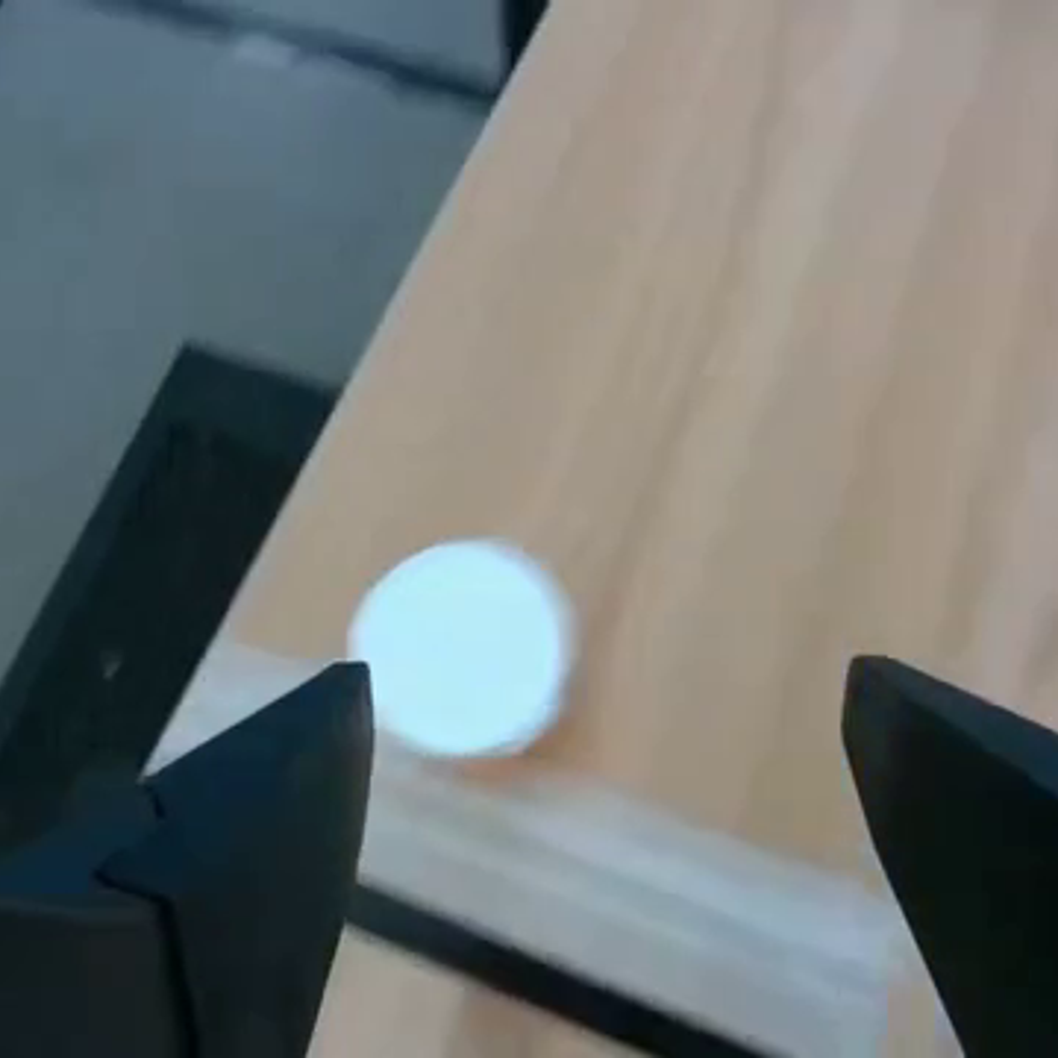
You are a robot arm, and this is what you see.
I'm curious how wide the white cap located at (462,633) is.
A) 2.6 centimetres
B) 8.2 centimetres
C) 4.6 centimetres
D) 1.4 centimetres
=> C
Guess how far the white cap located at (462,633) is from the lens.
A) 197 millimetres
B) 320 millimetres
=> A
